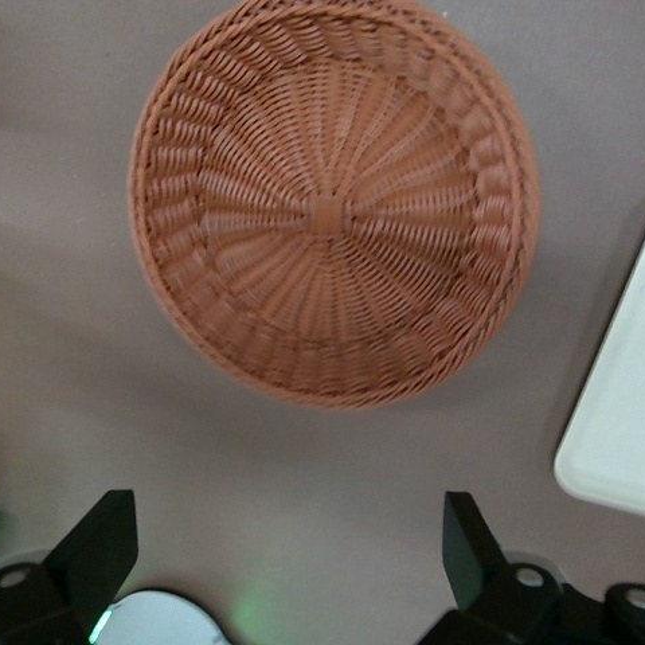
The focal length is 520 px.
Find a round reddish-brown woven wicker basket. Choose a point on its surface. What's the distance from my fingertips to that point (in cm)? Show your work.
Where the fingertips would meet: at (294, 496), depth ≈ 16.3 cm
Round reddish-brown woven wicker basket: at (333, 178), depth ≈ 39.5 cm
Forward = object depth - fingertip depth = 39.5 - 16.3 = 23.2 cm
Right of the fingertips ≈ 1.3 cm
Down from the fingertips ≈ -16.7 cm
Distance = √(forward² + right² + down²) = √(23.2² + 1.3² + (-16.7)²) = 28.6 cm
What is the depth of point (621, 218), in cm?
37.7
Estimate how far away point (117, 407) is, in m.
0.531
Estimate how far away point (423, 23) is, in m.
0.309
